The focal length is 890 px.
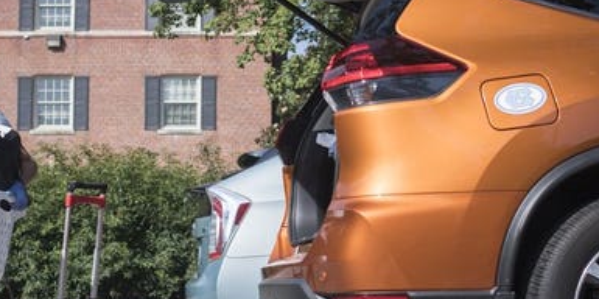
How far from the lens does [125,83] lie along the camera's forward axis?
2752cm

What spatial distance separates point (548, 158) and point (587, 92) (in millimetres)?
261

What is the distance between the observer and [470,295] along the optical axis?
2.83 m

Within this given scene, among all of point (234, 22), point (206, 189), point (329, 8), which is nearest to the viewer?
point (206, 189)

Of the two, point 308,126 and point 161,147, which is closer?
point 308,126

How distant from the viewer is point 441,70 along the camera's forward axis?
2.94m

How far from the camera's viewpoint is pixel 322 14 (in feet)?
41.5

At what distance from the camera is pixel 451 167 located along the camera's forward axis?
2843 millimetres

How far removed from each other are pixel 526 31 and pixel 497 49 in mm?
131

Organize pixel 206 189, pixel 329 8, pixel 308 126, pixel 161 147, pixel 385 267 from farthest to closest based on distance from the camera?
pixel 161 147 > pixel 329 8 > pixel 206 189 > pixel 308 126 > pixel 385 267

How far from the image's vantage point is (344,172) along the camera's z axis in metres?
3.03

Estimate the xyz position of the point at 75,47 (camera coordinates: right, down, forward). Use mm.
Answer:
(-6960, -3165, 27520)

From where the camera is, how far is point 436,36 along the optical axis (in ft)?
9.78

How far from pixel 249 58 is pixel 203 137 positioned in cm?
1057

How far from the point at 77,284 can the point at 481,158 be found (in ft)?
34.5

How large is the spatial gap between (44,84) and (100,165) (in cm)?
1543

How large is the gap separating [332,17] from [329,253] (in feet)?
30.1

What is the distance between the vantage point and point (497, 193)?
2841 millimetres

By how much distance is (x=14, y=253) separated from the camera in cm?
1227

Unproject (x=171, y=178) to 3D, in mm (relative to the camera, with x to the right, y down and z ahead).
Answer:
(-1922, 434, 13392)

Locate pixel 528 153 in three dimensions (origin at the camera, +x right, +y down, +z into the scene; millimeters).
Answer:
(730, 12, 2866)

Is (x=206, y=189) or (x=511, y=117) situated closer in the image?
(x=511, y=117)

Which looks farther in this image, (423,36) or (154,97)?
(154,97)
